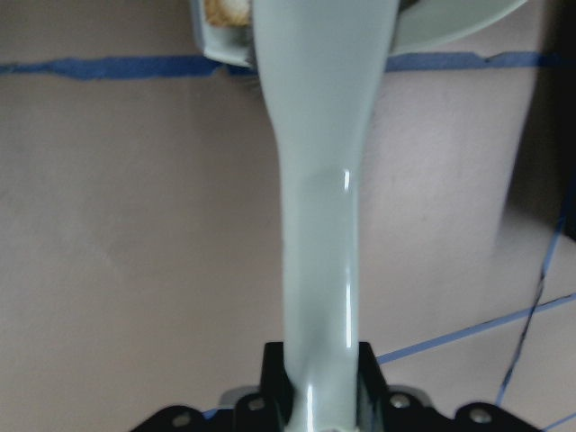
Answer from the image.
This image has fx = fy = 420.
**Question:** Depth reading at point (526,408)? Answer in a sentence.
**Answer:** The depth is 20.3 inches.

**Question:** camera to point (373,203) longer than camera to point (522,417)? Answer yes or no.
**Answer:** no

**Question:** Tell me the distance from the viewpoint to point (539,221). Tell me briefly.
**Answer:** Close to 14.3 inches.

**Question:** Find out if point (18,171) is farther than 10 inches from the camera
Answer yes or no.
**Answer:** no

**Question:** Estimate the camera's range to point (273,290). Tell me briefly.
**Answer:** Maybe 10.9 inches.

